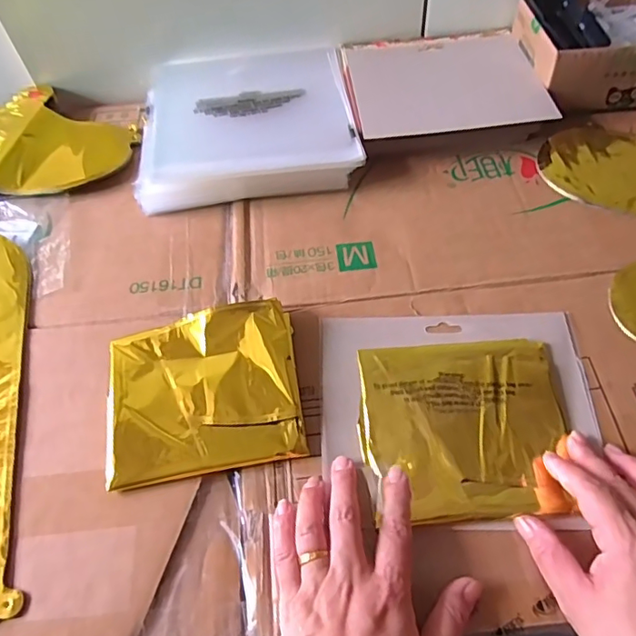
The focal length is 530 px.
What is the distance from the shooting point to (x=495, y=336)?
0.426m

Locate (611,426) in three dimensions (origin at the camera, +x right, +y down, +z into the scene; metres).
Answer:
(0.210, 0.078, 0.381)

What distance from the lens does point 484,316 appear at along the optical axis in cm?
43.6

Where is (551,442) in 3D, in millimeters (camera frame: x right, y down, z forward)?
(164, 88, 374)

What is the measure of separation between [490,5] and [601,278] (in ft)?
1.291

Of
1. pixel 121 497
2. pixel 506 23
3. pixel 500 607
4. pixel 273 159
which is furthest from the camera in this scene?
pixel 506 23

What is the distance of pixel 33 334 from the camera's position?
0.459 meters

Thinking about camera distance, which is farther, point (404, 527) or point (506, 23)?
point (506, 23)

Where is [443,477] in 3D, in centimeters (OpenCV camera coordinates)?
(8.5, 10.8, 36.0)

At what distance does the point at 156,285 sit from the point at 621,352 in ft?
1.285

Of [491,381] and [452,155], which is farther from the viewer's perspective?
[452,155]

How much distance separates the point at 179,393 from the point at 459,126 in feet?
1.283

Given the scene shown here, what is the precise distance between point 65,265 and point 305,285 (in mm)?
232

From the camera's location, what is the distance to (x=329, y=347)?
1.399 ft

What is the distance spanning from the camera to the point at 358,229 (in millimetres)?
506

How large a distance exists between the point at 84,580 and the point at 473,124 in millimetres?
527

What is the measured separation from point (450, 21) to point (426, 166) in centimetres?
23.9

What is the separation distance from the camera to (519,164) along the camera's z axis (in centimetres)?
54.5

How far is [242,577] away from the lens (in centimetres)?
34.4

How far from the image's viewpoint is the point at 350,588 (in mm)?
302

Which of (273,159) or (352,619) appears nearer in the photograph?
(352,619)

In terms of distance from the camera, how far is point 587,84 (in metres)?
0.555

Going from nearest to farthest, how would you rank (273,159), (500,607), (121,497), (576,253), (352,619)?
(352,619)
(500,607)
(121,497)
(576,253)
(273,159)
